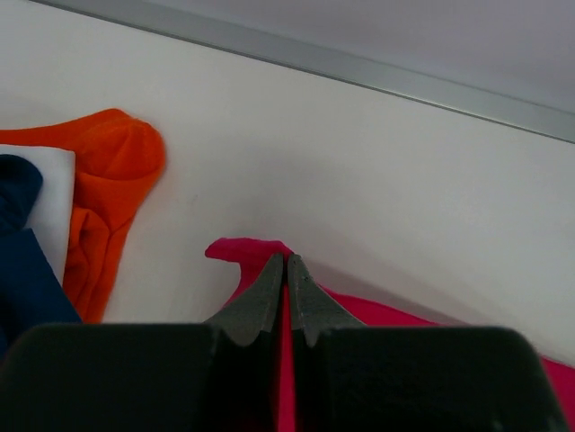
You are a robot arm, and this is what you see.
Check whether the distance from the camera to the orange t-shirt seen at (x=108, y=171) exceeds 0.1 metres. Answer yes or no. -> Yes
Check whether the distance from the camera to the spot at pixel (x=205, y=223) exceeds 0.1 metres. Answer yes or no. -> Yes
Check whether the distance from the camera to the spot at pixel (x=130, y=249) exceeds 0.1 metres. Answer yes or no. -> Yes
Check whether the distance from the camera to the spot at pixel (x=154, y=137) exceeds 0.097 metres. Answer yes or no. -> Yes
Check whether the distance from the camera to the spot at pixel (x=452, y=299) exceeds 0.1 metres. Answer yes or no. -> Yes
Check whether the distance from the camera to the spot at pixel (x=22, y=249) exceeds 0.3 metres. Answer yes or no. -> No
